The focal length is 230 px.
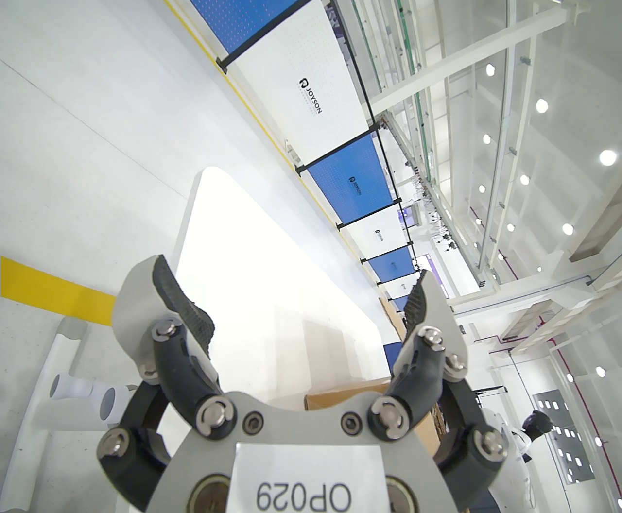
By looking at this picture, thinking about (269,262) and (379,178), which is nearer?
(269,262)

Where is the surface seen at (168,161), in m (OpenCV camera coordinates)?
(-0.684, -0.517, 1.165)

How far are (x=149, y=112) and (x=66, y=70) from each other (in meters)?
0.370

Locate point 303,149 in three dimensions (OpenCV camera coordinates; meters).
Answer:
(0.016, -1.405, 2.883)

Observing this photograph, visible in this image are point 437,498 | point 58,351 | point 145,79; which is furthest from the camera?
point 145,79

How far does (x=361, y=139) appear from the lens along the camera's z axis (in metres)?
2.803

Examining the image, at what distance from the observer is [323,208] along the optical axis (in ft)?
12.048

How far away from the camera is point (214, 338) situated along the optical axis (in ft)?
0.737

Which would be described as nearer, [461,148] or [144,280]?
[144,280]

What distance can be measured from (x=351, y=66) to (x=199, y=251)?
2.754m

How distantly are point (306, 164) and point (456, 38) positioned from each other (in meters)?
3.880

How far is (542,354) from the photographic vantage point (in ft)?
21.462

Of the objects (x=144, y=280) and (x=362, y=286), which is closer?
(x=144, y=280)

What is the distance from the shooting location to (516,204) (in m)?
5.092

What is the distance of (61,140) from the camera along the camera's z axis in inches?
29.11

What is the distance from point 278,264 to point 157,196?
36.76 inches

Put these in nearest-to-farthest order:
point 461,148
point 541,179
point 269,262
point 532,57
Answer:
point 269,262 → point 532,57 → point 541,179 → point 461,148

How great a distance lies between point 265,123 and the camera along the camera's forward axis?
2.581 meters

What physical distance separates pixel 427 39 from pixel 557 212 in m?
4.243

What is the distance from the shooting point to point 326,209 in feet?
12.185

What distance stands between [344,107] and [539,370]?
9157 millimetres

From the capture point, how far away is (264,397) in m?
0.259

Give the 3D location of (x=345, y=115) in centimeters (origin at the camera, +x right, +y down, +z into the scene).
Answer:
(48.5, -163.5, 255.0)
